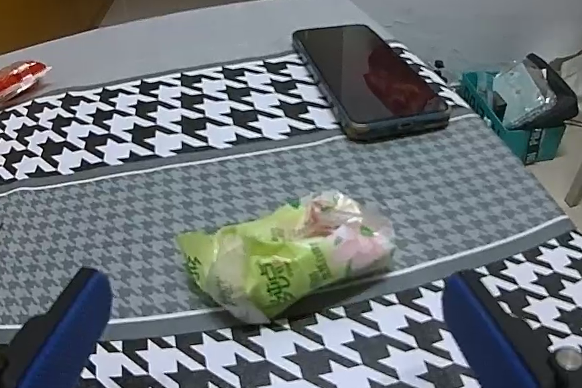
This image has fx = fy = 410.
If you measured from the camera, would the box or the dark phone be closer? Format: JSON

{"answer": "dark phone"}

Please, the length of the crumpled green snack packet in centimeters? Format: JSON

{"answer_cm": 8.6}

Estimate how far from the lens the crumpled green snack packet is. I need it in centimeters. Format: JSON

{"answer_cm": 15.1}

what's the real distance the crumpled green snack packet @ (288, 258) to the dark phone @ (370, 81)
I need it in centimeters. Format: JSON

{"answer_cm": 18.1}

